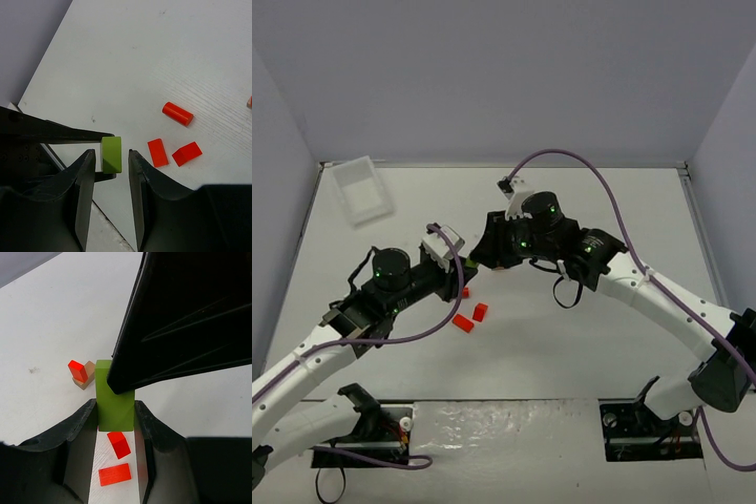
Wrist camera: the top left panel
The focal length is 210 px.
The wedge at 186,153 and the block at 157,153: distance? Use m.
0.056 m.
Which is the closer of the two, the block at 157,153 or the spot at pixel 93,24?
The block at 157,153.
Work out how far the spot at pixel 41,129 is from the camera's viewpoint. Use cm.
14.7 cm.
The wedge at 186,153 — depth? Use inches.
14.0 in.
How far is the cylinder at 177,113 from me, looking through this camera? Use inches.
14.7 in.
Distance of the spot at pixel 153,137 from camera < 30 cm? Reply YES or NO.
NO.
